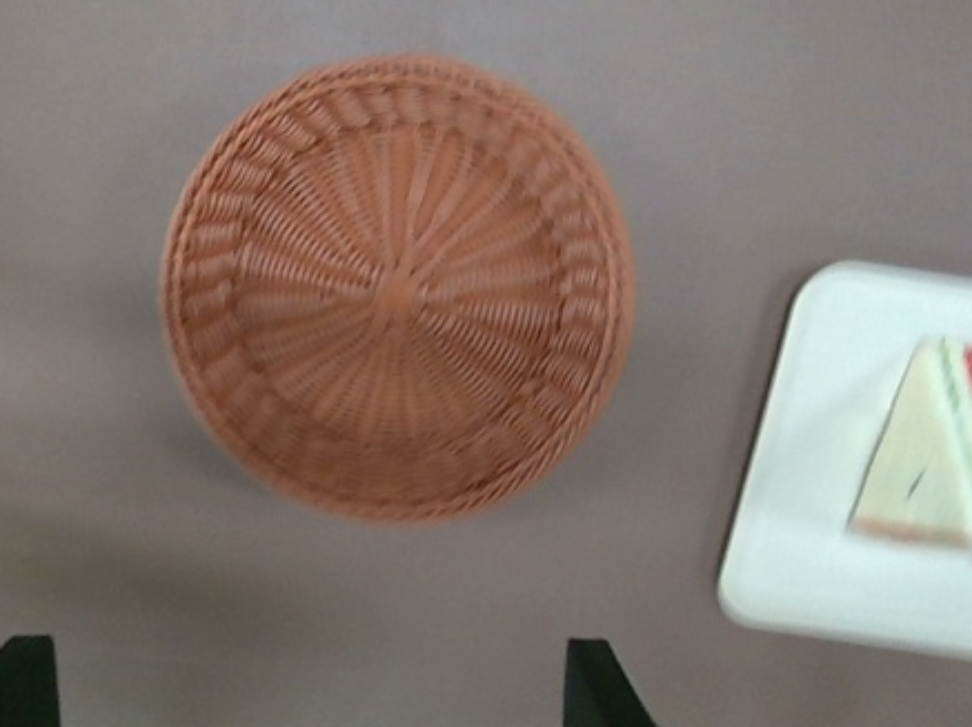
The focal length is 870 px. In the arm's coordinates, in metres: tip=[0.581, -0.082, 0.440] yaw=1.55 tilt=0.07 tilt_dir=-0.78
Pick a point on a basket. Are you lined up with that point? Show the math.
Basket: pixel (399, 287)
Where the gripper would land: (388, 319)
Error right in the picture ≈ 0.007 m
Error up in the picture ≈ 0.021 m
Picture right, in the arm's axes = (cos(yaw), sin(yaw)) = (cos(1.55), sin(1.55)) = (0.021, 1.000)
Picture up, in the arm's axes = (-sin(yaw), cos(yaw)) = (-1.000, 0.021)
Move = error right × picture right + error up × picture up = 0.007 × (0.021, 1.000) + 0.021 × (-1.000, 0.021) = (-0.021, 0.007) m
Target = tip + move = (0.581, -0.082) + (-0.021, 0.007) = (0.560, -0.075) m
Length of the move = √((-0.021)² + 0.007²) = 0.022 m
Lined up (within 0.02 m)? 0.022 ≥ 0.02, so no
